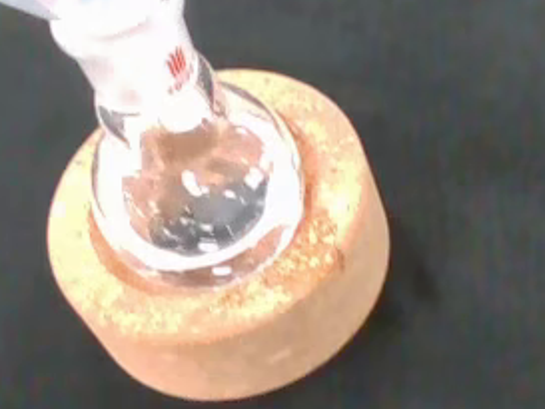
<question>Please identify which of the point at (x=238, y=192) and the point at (x=52, y=190) is nearest the camera. Tell me briefly.</question>
<answer>That would be the point at (x=238, y=192).</answer>
<question>Please identify which of the small round-bottomed flask @ (x=188, y=190) and the point at (x=222, y=36) is nearest the camera. Tell me briefly.</question>
<answer>That would be the small round-bottomed flask @ (x=188, y=190).</answer>
<question>Please identify which of the point at (x=296, y=44) and the point at (x=494, y=326) is nearest the camera. Tell me briefly.</question>
<answer>That would be the point at (x=494, y=326).</answer>
<question>So how far away from us is the point at (x=540, y=254) in this picture? Tell me briefly.</question>
<answer>29 cm from the camera.</answer>
<question>I want to know how far the point at (x=150, y=268) is from the camera. Tell me briefly.</question>
<answer>Close to 28 cm.</answer>
